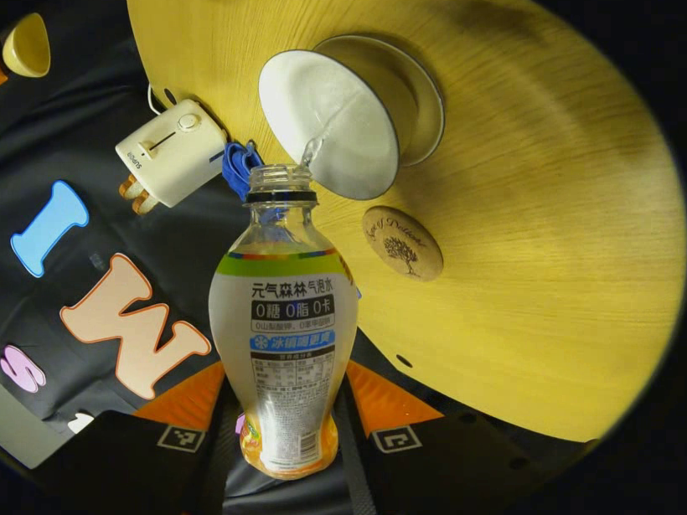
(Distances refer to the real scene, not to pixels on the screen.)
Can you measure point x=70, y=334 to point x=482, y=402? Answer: 37.7 in
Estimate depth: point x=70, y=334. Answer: 15.3 in
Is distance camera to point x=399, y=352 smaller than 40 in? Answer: yes
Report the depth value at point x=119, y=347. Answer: 17.8 in
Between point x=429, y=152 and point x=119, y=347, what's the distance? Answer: 29.3 in
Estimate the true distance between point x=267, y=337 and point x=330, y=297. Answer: 0.9 in
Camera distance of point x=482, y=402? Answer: 14.6 in
